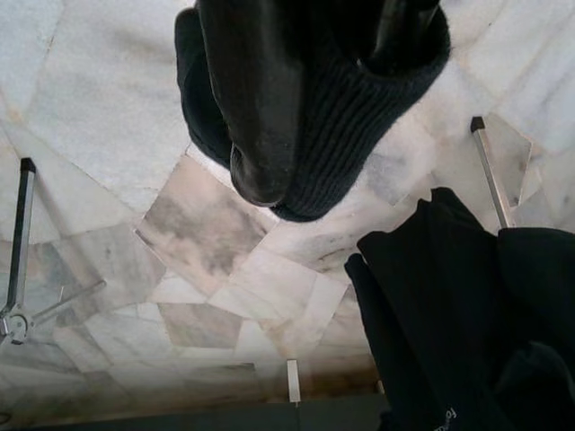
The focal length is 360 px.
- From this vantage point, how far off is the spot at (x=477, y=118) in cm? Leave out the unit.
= 85.9
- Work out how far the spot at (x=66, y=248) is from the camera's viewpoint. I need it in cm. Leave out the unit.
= 100.3
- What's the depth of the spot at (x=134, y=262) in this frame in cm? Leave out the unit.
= 105.4
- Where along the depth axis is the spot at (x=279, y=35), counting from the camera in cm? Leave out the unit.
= 7.0
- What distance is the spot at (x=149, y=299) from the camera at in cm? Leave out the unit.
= 115.5
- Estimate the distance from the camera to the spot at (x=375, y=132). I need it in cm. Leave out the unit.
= 7.4
